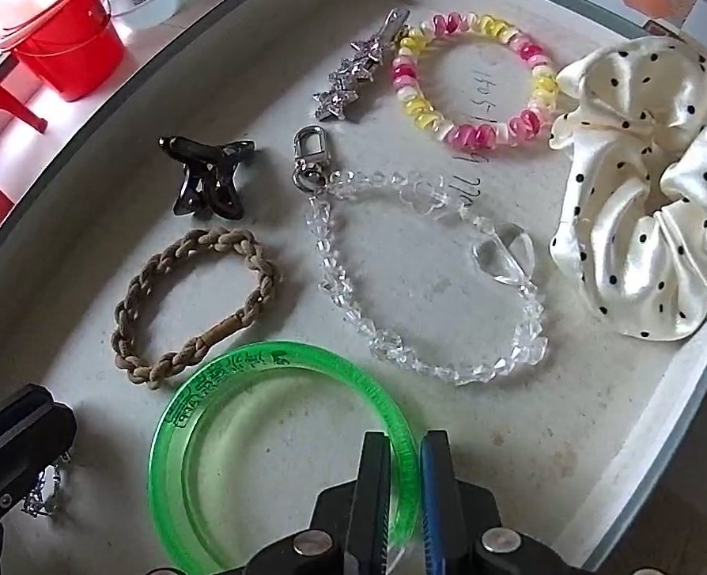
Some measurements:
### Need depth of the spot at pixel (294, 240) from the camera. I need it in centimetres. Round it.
~16 cm.

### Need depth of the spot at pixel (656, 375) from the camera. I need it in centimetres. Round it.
~12 cm.

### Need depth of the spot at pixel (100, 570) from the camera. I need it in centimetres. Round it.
~13 cm.

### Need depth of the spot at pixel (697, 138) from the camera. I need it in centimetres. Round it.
~10 cm.

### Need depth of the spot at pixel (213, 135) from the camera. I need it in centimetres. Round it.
~19 cm.

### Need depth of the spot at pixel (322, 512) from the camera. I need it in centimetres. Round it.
~9 cm.

